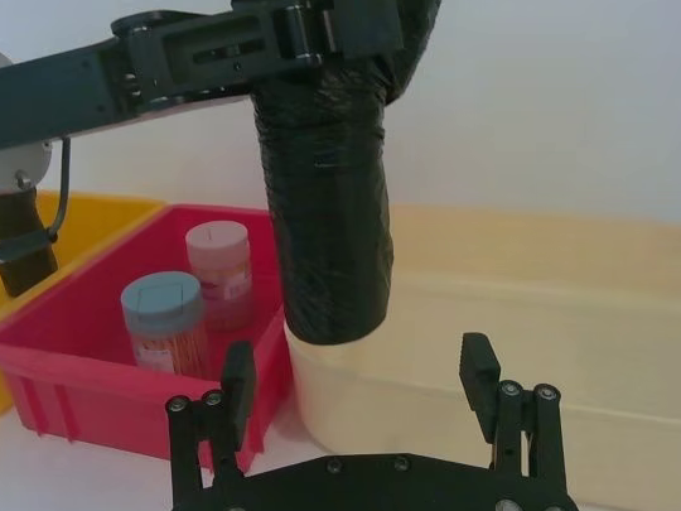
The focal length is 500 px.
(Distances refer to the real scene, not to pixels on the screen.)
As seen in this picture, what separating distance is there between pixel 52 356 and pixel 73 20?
0.399 m

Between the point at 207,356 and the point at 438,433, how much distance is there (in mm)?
167

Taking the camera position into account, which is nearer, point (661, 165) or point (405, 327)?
point (405, 327)

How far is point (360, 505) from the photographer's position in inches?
4.07

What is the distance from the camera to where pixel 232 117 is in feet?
1.707

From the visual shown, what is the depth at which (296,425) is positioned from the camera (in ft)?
1.079

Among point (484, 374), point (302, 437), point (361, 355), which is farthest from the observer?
point (361, 355)

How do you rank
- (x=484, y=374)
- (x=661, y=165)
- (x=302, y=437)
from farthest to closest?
(x=661, y=165) > (x=302, y=437) > (x=484, y=374)

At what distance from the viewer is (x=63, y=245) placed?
536mm

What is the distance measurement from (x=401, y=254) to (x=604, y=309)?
0.189m

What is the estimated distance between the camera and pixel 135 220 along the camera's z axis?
1.495ft

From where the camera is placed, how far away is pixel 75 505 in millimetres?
276

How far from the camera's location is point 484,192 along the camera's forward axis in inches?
19.84

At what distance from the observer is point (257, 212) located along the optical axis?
0.476 meters

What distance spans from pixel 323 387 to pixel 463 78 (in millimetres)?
329

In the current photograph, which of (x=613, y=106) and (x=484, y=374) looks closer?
(x=484, y=374)

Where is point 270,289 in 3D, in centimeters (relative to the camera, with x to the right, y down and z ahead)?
(-6.7, 3.2, 47.6)

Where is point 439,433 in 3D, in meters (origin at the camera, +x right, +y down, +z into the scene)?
(0.051, 0.092, 0.260)

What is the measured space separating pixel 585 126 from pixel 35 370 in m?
0.476

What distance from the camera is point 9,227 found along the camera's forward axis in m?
0.426

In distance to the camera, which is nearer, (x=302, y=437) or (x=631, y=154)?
(x=302, y=437)

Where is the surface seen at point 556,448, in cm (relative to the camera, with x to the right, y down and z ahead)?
(5.6, 5.0, 13.0)

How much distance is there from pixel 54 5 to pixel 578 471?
0.618 metres
